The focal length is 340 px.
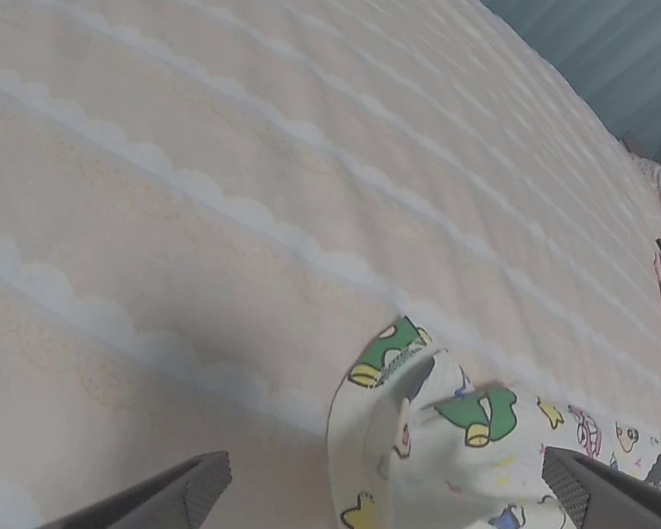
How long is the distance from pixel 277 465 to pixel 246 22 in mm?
308

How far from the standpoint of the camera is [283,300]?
156 millimetres

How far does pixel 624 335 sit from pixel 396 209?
1.118 feet

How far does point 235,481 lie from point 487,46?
2.389 feet

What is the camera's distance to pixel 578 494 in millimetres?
60

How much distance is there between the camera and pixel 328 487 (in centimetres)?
12.4

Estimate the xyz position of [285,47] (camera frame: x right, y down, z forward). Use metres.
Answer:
(-0.040, -0.175, 0.249)

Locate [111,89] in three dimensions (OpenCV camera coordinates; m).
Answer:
(-0.127, -0.100, 0.167)

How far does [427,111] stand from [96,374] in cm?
31.8

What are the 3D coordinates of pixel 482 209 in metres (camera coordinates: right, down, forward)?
(0.127, -0.048, 0.264)

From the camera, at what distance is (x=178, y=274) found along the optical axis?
14.1 centimetres

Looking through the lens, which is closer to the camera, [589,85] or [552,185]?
[552,185]

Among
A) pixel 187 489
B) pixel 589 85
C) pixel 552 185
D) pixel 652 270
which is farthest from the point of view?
pixel 589 85

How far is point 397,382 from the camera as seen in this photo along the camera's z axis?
150 millimetres

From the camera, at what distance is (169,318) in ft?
0.433

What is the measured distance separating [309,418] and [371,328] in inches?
2.18

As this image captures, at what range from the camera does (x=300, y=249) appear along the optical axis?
0.172 metres

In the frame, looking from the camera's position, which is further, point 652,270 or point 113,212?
point 652,270

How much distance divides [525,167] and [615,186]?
1.485 ft

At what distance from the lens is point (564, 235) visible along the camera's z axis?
32.3cm

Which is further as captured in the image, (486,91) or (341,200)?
(486,91)

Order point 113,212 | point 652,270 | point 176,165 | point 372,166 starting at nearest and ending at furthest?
point 113,212 → point 176,165 → point 372,166 → point 652,270

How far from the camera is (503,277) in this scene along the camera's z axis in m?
0.235
